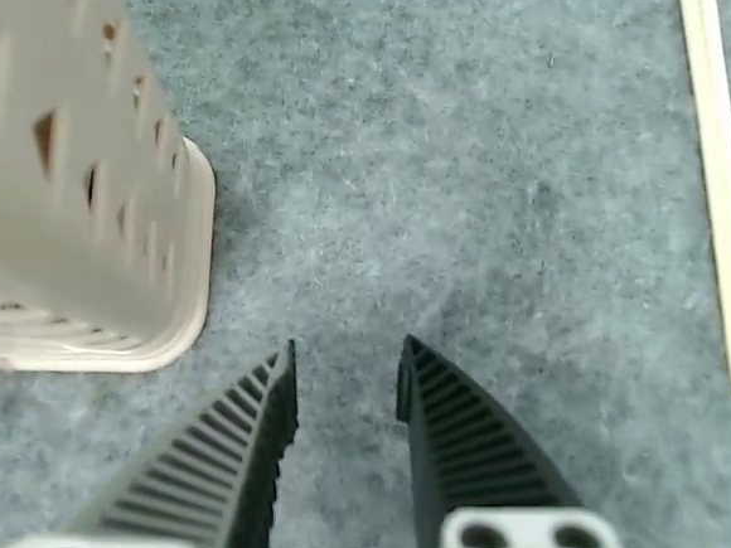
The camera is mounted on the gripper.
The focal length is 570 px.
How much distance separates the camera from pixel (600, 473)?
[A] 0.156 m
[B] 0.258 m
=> A
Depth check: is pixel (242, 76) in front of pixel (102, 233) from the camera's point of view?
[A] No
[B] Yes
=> A
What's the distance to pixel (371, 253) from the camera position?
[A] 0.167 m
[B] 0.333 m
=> A
